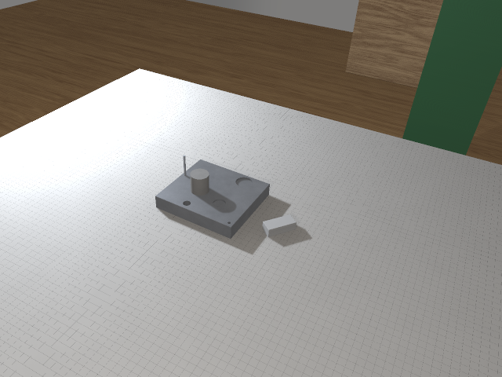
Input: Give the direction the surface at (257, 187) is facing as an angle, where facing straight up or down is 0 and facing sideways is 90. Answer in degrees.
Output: 0
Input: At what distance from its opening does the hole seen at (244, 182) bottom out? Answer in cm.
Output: 0.4
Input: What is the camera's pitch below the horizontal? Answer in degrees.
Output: 37
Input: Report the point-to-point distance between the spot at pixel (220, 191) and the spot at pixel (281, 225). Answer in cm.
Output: 14.2
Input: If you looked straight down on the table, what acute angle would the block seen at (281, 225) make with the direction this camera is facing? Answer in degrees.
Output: 63
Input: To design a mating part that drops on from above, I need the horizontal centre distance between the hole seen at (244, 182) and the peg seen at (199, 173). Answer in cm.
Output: 9.2
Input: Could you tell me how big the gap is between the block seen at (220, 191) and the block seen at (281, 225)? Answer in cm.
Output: 3.6
